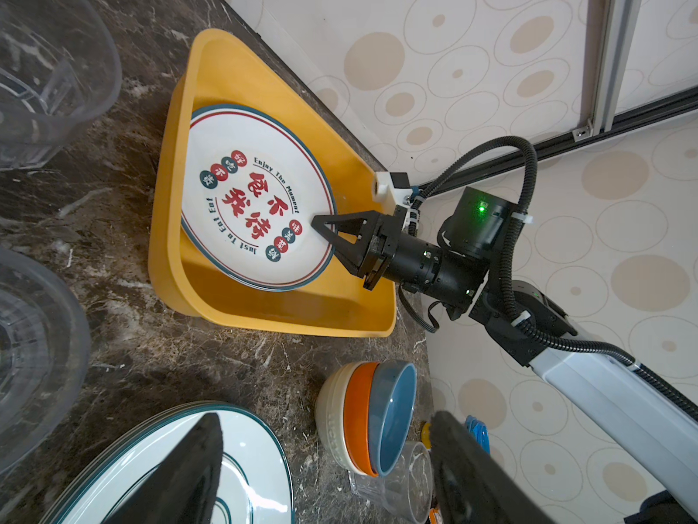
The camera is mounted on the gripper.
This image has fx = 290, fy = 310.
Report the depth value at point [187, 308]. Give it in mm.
202 millimetres

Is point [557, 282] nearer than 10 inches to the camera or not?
no

